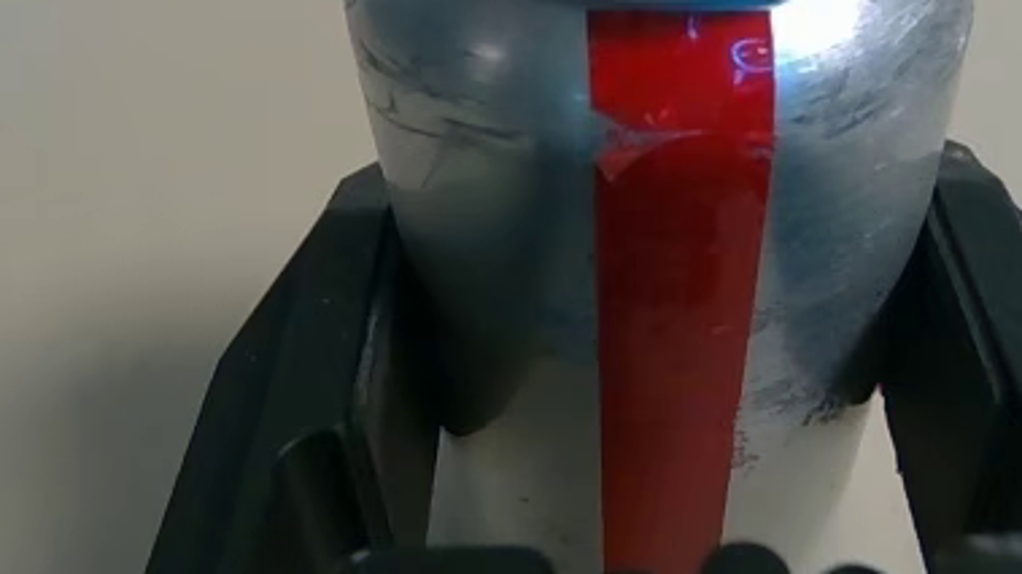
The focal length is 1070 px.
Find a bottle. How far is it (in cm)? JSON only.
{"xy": [659, 111], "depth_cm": 7.1}
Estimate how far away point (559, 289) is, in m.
0.082
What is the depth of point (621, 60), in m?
0.071
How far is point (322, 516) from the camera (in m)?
0.080
